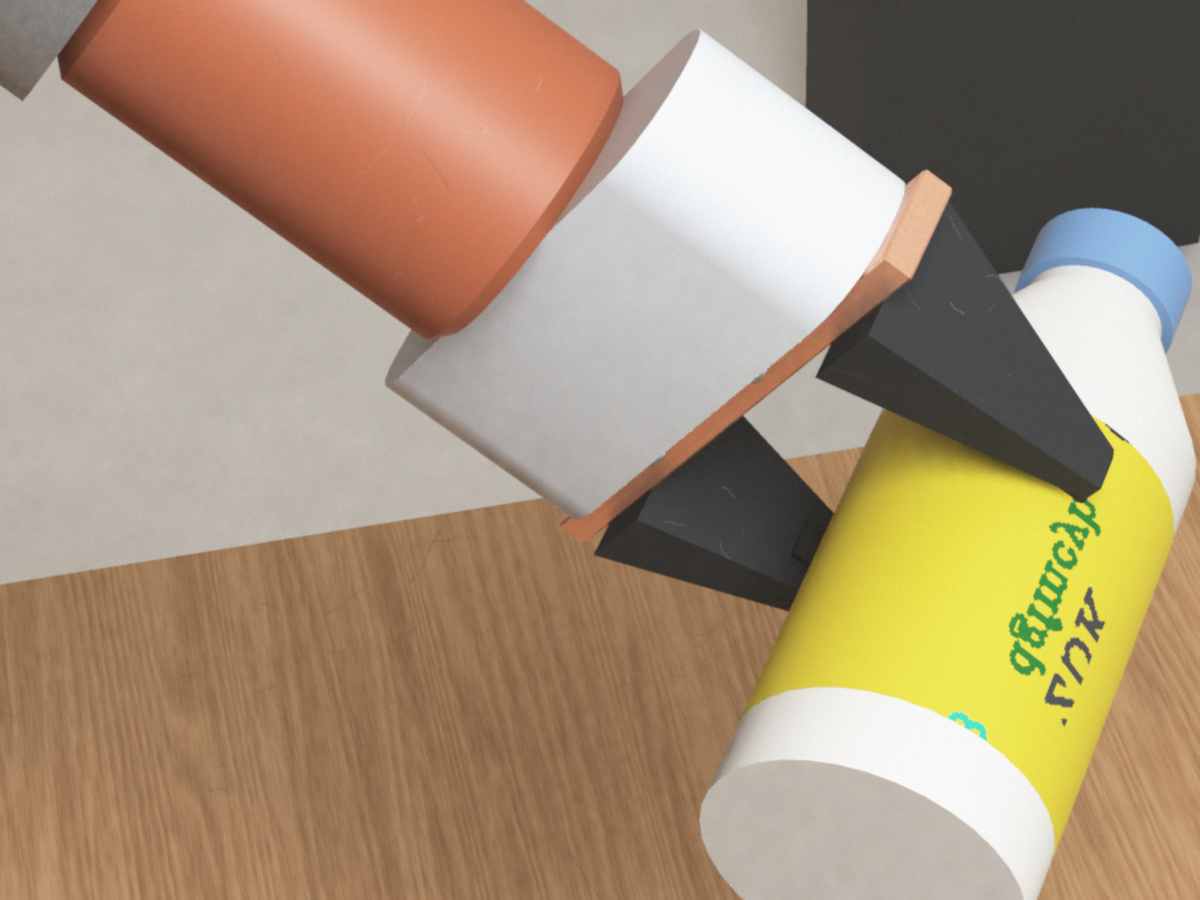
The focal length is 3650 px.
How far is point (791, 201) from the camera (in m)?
0.571
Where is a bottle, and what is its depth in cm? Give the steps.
Pixel: (968, 619)
Endpoints: (835, 511), (1133, 645)
Span in pixels = sqrt((1133 - 835)^2 + (645 - 511)^2) = 327 px
Physical span: about 5.5 cm
Distance from the camera = focal length * physical span / span in pixels = 3650 * 5.5 / 327 = 61.4 cm
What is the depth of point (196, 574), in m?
0.898
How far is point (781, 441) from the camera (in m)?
1.978
